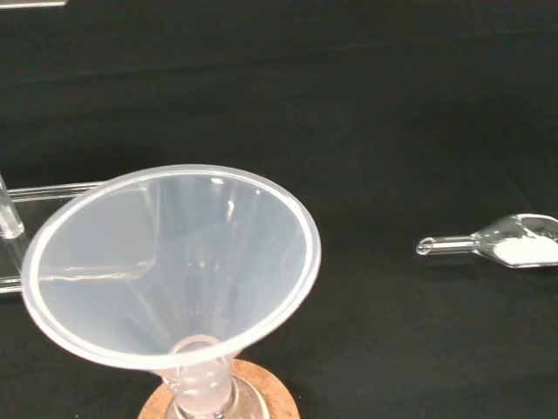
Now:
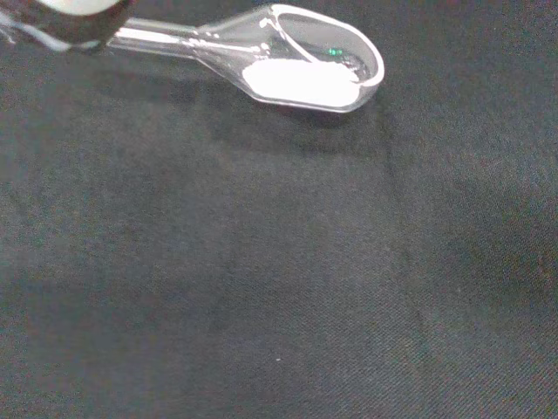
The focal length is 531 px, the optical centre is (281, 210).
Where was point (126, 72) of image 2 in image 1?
[430, 266]
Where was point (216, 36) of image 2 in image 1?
[488, 239]
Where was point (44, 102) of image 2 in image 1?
[403, 292]
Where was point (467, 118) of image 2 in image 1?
out of view
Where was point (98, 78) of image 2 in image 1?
[419, 273]
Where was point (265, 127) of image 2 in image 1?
[521, 282]
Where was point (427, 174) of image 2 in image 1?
out of view
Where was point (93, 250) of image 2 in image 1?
[484, 368]
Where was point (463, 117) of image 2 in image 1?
out of view
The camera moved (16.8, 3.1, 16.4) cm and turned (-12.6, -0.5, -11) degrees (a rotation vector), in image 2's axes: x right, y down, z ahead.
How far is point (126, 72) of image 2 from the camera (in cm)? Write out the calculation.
Match in image 1: (430, 266)
Lens distortion: small
Corrected for the turn = (430, 266) rotated by (12.6, 0.5, 11) degrees = (432, 177)
Parallax in x = 432 - 126 = 306 px
Pixels from centre = 432 - 281 = 151 px
Depth = (focal length × move right - pixels from centre × move ahead) / parallax = (531 × 16.8 - 151 × 16.4) / 306 = (8920.8 - 2476.4) / 306 = 6444.4 / 306 = 21.1 cm
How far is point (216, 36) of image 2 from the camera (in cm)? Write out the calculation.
Match in image 1: (488, 239)
Lens distortion: small
Corrected for the turn = (488, 239) rotated by (12.6, 0.5, 11) degrees = (496, 162)
Parallax in x = 496 - 216 = 280 px
Pixels from centre = 496 - 281 = 215 px
Depth = (focal length × move right - pixels from centre × move ahead) / parallax = (531 × 16.8 - 215 × 16.4) / 280 = (8920.8 - 3526) / 280 = 5394.8 / 280 = 19.3 cm
